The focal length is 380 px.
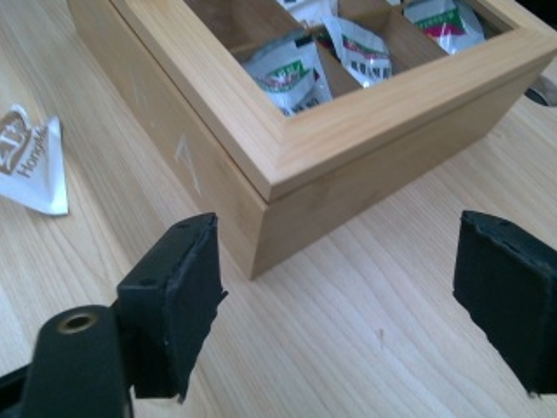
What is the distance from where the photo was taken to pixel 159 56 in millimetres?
163

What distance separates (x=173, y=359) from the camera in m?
0.07

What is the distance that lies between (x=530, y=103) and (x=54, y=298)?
0.39m

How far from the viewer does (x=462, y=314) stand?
212mm

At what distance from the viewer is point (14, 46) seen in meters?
0.27

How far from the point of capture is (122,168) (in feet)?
0.76

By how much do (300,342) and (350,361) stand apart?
28 mm

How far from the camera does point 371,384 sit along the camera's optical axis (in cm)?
18.6

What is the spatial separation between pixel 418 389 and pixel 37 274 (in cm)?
19.8

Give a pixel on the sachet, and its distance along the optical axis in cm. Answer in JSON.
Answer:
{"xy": [16, 161], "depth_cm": 19.9}

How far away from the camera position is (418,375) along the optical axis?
0.19 metres

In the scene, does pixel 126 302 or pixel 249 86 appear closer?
pixel 126 302

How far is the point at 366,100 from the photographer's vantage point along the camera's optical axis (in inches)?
6.31

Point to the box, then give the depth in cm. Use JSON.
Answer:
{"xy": [303, 138], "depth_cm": 14.3}

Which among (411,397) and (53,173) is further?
(53,173)

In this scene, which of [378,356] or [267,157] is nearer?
[267,157]

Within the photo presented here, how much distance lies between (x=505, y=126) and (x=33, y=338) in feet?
1.15

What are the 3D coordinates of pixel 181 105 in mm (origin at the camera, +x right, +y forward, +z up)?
(-42, 168, 45)

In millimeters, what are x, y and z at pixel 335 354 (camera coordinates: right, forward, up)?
(29, 191, -74)
